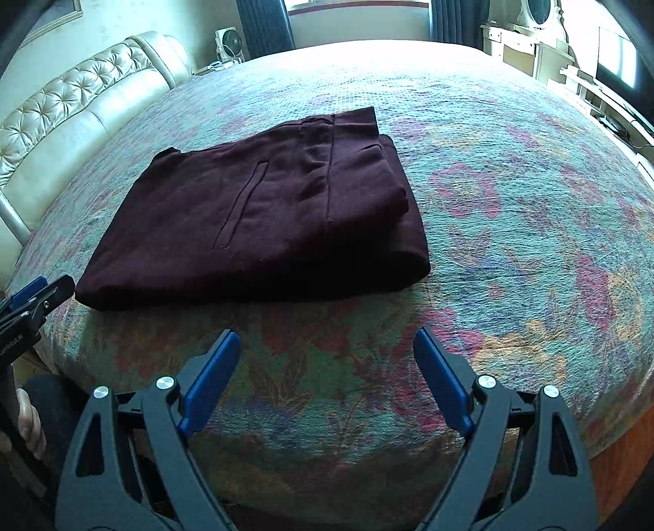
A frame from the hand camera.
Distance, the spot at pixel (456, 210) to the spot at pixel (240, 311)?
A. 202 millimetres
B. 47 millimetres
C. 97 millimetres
A. 202 millimetres

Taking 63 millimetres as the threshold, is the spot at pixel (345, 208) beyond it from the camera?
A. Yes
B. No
A. Yes

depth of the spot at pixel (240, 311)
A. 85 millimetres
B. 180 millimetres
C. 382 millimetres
B. 180 millimetres

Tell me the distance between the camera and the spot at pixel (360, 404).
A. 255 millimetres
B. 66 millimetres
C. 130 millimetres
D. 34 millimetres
C. 130 millimetres

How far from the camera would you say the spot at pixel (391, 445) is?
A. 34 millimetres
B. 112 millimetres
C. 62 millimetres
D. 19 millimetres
B. 112 millimetres

